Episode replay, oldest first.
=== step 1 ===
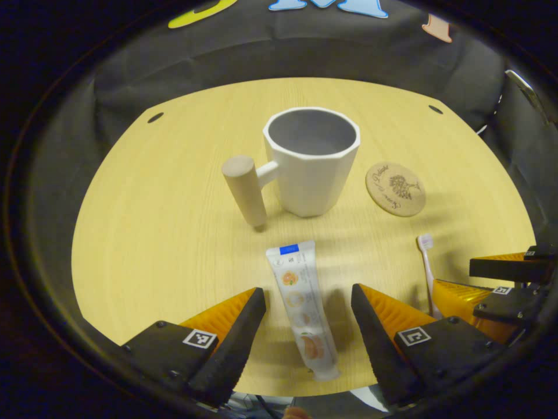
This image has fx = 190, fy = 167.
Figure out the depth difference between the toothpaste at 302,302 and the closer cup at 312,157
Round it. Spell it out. One inch.
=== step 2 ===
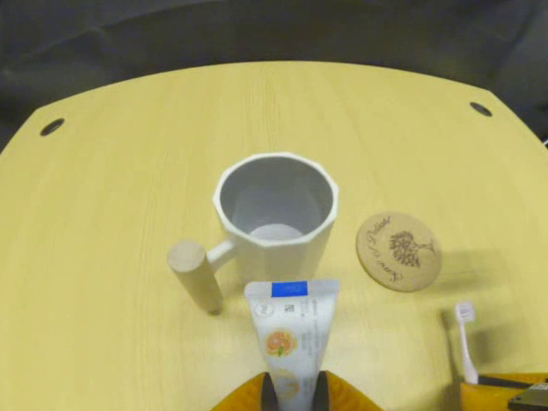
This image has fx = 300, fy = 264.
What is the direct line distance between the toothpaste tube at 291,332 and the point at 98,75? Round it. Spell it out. Thirty-two inches.
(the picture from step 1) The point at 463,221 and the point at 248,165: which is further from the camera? The point at 463,221.
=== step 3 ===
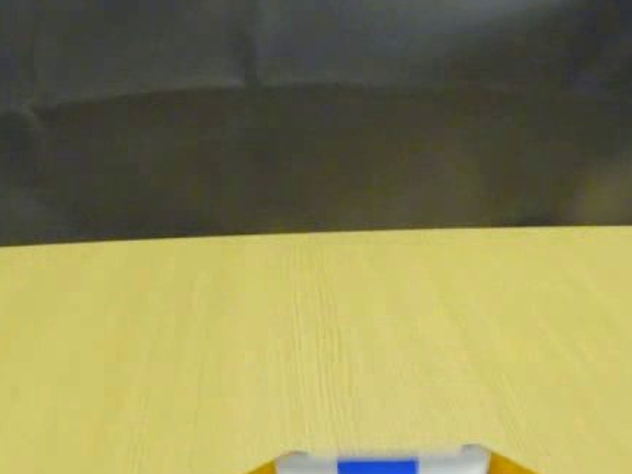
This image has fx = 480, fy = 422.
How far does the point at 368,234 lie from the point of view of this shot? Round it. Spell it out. Twenty-four inches.
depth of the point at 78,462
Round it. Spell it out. Ten inches.
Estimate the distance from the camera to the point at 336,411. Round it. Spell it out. Twelve inches.
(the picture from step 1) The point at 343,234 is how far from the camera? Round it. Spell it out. Seven inches.
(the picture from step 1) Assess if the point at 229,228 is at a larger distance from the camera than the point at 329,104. No.
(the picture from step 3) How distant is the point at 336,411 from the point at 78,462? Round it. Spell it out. Eight inches.
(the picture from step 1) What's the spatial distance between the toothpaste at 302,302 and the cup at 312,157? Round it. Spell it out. Five inches.
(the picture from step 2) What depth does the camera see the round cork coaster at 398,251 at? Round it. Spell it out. Eleven inches.
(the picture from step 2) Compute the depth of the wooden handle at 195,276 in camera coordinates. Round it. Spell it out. Seven inches.
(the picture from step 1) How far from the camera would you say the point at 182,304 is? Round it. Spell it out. Six inches.
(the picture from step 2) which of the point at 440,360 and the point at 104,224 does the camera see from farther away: The point at 104,224.
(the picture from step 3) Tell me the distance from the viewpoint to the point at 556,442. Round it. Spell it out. Eleven inches.
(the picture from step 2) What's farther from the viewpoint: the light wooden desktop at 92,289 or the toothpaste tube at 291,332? The light wooden desktop.
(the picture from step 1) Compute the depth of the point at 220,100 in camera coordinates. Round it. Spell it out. Sixteen inches.
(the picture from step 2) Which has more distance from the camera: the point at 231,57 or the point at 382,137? The point at 231,57.
